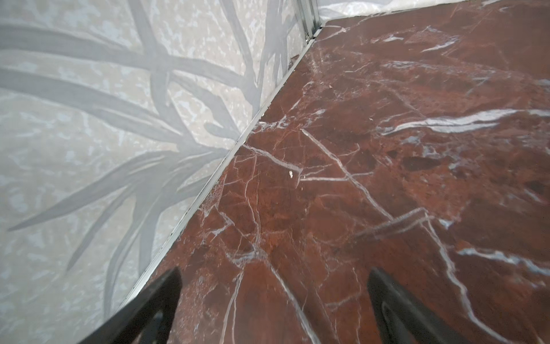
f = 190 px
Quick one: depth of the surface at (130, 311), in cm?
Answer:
approx. 6.7 centimeters
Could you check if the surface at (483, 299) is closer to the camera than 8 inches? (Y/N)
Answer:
Y
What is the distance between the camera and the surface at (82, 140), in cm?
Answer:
approx. 21.2 centimeters
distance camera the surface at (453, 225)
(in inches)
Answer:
approx. 5.6 inches
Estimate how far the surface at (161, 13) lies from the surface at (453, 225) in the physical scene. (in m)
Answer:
approx. 0.354 meters
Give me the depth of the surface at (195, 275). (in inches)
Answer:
approx. 8.2 inches
